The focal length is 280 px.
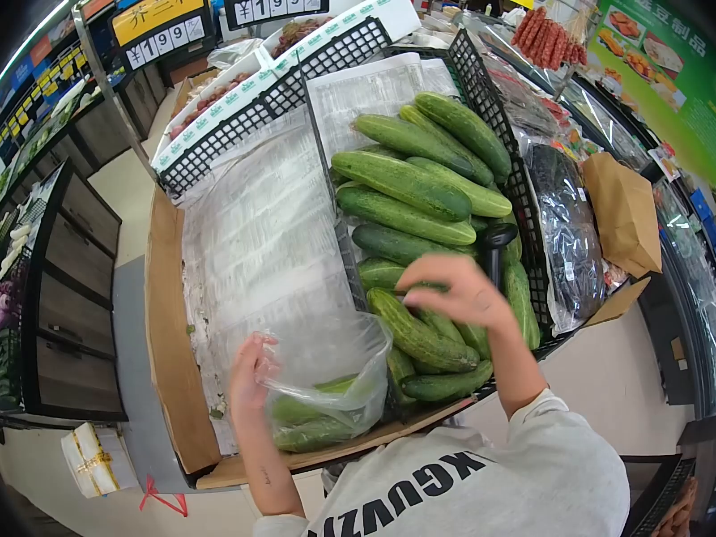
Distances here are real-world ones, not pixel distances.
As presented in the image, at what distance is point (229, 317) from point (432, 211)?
0.459 metres

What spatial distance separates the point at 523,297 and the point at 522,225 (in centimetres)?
16.6

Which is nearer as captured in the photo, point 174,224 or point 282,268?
point 282,268

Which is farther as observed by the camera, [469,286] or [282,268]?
[282,268]

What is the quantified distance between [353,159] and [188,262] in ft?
1.755

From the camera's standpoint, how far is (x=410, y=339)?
0.414 meters

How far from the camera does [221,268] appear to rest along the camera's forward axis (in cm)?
59.6

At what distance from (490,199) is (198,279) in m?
0.691

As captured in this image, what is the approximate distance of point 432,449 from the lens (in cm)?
28.6

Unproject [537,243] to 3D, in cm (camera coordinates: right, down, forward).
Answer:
(35.9, -5.1, 47.0)

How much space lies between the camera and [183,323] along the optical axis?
0.563 metres

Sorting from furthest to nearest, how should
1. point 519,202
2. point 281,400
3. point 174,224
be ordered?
point 174,224, point 519,202, point 281,400

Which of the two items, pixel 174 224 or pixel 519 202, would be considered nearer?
pixel 519 202

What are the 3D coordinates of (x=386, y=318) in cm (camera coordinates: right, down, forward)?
(4.2, 7.4, 40.5)

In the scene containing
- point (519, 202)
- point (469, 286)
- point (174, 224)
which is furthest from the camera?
point (174, 224)

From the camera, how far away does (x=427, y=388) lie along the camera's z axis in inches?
16.68

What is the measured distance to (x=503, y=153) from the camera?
1.414 feet

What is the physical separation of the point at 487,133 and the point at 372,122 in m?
0.213

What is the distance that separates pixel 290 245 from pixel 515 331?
414mm

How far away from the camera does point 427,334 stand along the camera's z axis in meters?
0.421

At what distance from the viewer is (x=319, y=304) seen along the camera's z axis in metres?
0.494

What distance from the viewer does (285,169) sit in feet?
1.912

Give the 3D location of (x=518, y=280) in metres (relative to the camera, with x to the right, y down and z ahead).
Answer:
(0.295, 0.022, 0.445)
